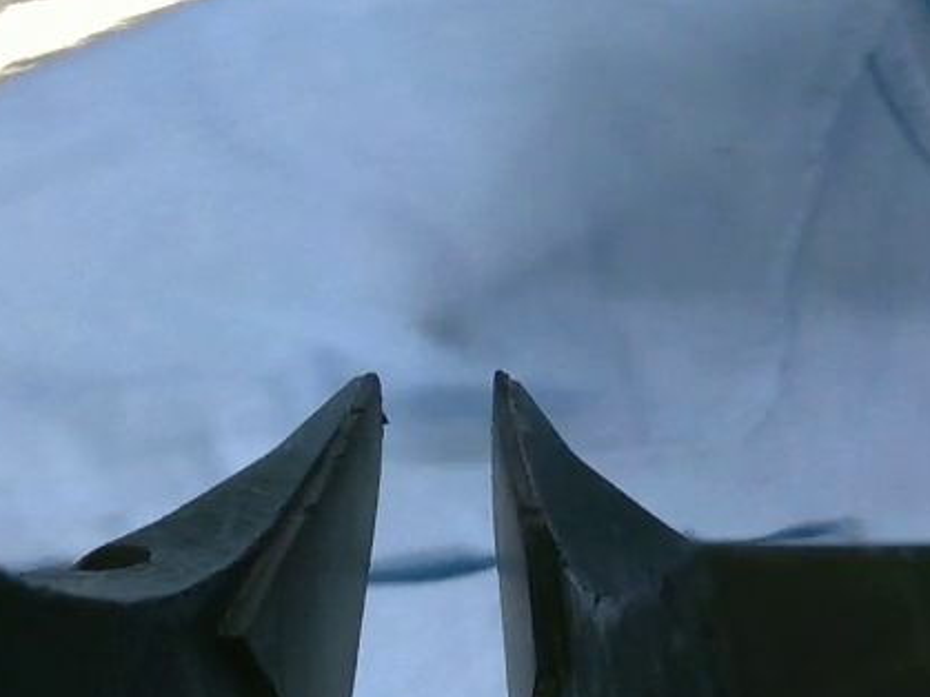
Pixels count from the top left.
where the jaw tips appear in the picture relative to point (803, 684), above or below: above
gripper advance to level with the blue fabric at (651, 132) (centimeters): 4
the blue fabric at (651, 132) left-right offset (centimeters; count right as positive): 4
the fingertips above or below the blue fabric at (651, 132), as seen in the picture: below
